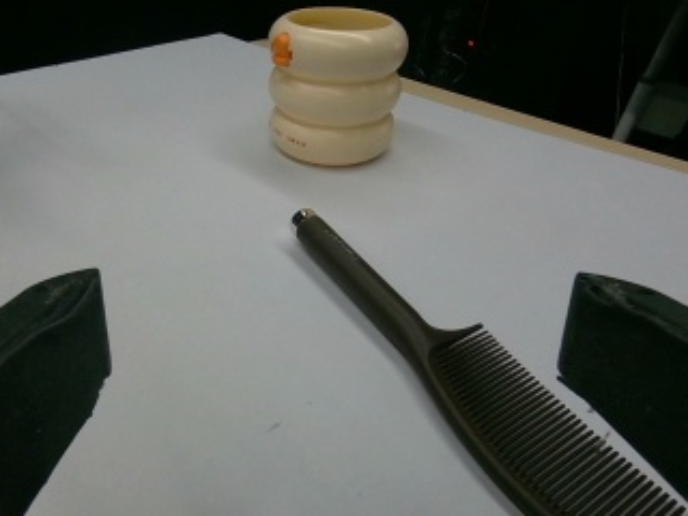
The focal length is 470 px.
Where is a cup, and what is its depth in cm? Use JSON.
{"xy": [336, 46], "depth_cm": 30.7}
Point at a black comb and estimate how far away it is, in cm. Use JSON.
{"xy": [551, 465], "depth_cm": 17.2}
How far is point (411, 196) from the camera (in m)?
0.334
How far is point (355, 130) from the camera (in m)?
0.348
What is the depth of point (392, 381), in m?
0.210
